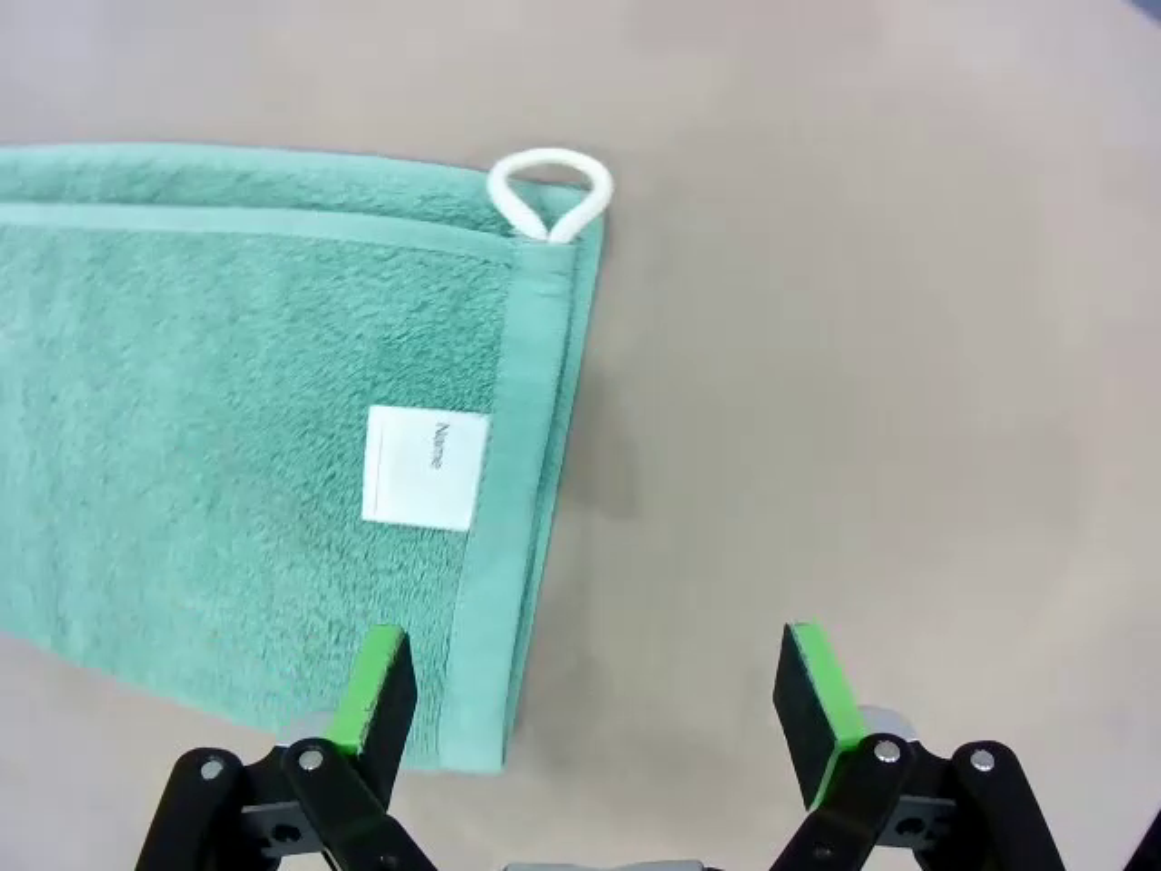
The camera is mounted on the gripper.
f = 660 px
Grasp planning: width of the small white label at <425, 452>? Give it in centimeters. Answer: Just about 3.4 centimeters.
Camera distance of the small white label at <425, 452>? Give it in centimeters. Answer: 18.6 centimeters from the camera.
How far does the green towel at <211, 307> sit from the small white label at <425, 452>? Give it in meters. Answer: roughly 0.081 meters
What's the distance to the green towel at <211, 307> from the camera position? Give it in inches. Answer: I'd say 6.9 inches.
